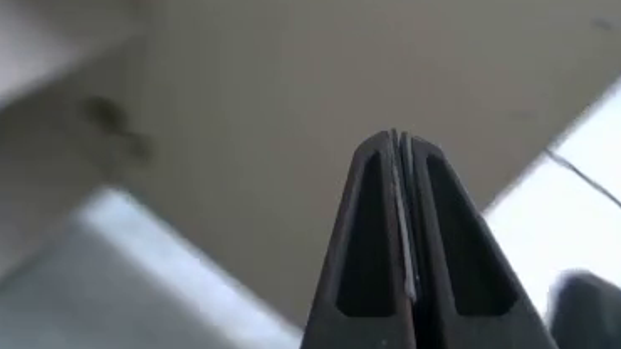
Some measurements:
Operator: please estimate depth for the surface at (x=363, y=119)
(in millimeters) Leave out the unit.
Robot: 562
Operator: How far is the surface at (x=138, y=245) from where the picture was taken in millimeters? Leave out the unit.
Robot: 886
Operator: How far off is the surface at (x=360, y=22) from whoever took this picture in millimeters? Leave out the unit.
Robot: 500
